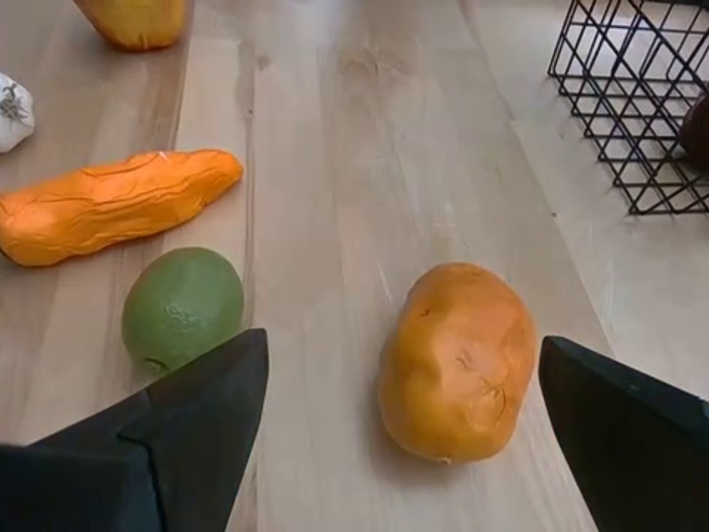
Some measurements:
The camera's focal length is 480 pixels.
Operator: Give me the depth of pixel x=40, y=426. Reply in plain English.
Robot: Roughly 19.7 centimeters from the viewpoint.
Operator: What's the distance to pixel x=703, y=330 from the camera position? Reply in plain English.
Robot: Estimated at 26.9 centimeters.
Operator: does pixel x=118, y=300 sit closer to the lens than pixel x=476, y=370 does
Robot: Nope
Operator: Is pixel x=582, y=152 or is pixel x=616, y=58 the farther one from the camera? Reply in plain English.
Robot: Pixel x=616, y=58, by depth.
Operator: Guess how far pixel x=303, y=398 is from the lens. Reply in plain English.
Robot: Maybe 21.8 centimeters.
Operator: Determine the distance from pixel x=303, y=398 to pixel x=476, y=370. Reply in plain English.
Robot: That's roughly 8.2 centimeters.
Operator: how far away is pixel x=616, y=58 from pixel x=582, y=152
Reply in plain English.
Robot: It comes to 12.6 centimeters.
